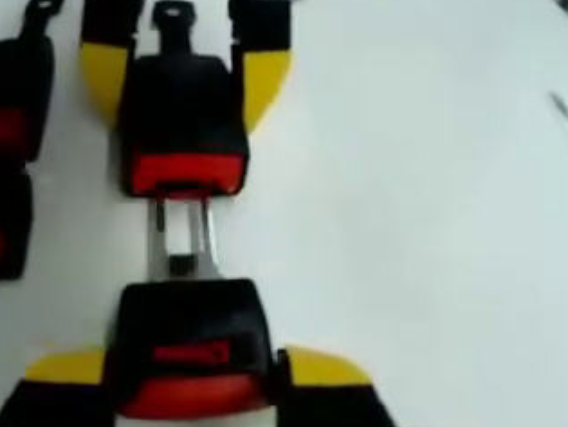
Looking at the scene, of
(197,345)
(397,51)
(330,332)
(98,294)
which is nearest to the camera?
(197,345)

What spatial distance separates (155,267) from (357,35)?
22.5cm

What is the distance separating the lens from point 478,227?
0.203 metres

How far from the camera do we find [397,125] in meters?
0.222

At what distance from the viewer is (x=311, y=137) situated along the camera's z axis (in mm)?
195

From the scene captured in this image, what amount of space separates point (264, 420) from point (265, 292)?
0.050m

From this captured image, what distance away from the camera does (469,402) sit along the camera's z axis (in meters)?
0.151

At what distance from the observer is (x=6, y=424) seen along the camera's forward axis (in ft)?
0.177

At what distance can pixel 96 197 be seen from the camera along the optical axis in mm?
146

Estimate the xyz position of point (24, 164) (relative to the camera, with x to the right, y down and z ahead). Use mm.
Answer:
(-110, -20, 135)

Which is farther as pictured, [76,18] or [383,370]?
[76,18]

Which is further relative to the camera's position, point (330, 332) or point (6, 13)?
point (6, 13)

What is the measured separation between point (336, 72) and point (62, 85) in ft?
0.540

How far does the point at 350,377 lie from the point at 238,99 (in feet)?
0.377

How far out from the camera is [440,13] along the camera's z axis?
0.344 m

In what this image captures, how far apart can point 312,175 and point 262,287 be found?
0.062 m

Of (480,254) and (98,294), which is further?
(480,254)

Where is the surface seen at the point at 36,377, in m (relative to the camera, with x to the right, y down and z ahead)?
(-0.057, 0.042, 0.073)

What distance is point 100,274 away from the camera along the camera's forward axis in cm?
13.2

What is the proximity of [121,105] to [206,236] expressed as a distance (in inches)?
2.60

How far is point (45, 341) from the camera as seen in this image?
11.3cm

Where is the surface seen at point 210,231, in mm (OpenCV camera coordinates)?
(-29, 7, 150)

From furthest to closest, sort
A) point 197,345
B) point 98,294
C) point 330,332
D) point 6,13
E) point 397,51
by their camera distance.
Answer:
point 397,51 → point 6,13 → point 330,332 → point 98,294 → point 197,345
